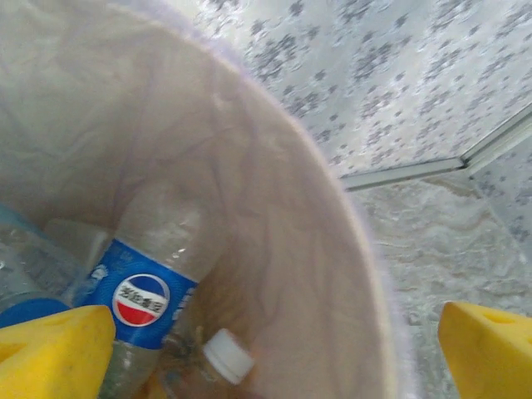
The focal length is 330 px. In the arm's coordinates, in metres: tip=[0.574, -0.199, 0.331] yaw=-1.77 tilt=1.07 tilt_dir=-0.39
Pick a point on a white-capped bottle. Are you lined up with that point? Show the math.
White-capped bottle: pixel (222, 356)
Where the gripper would land, going straight down: (204, 371)
Error right in the image ≈ 0.009 m
Error up in the image ≈ 0.008 m
Image right, in the arm's axes = (cos(yaw), sin(yaw)) = (cos(-1.77), sin(-1.77)) = (-0.198, -0.980)
Image up, in the arm's axes = (-sin(yaw), cos(yaw)) = (0.980, -0.198)
Move = error right × image right + error up × image up = 0.009 × (-0.198, -0.980) + 0.008 × (0.980, -0.198) = (0.006, -0.010) m
Goal = tip + move = (0.574, -0.199) + (0.006, -0.010) = (0.580, -0.209) m
Length of the move = √(0.006² + (-0.010)²) = 0.012 m
Lined up (within 0.02 m)? 0.012 < 0.02, so yes
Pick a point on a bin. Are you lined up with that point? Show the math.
Bin: pixel (315, 248)
Where the gripper would land, going straight down: (204, 371)
Error right in the image ≈ 0.031 m
Error up in the image ≈ 0.041 m
Image right, in the arm's axes = (cos(yaw), sin(yaw)) = (cos(-1.77), sin(-1.77)) = (-0.198, -0.980)
Image up, in the arm's axes = (-sin(yaw), cos(yaw)) = (0.980, -0.198)
Move = error right × image right + error up × image up = 0.031 × (-0.198, -0.980) + 0.041 × (0.980, -0.198) = (0.034, -0.038) m
Goal = tip + move = (0.574, -0.199) + (0.034, -0.038) = (0.608, -0.237) m
Length of the move = √(0.034² + (-0.038)²) = 0.051 m
Lined up (within 0.02 m)? 0.051 ≥ 0.02, so no
